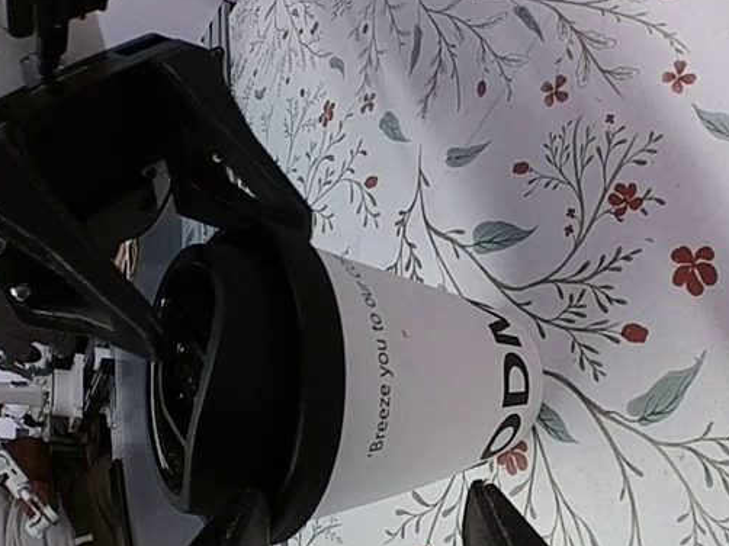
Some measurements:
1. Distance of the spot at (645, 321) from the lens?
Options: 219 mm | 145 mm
145 mm
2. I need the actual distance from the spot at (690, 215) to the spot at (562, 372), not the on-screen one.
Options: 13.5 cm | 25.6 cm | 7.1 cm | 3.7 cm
7.1 cm
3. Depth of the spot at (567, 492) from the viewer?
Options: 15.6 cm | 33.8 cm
15.6 cm
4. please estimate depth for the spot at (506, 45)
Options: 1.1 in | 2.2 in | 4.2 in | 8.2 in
8.2 in
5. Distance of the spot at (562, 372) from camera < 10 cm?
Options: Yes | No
No
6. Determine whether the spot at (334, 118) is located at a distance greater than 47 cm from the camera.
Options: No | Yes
No
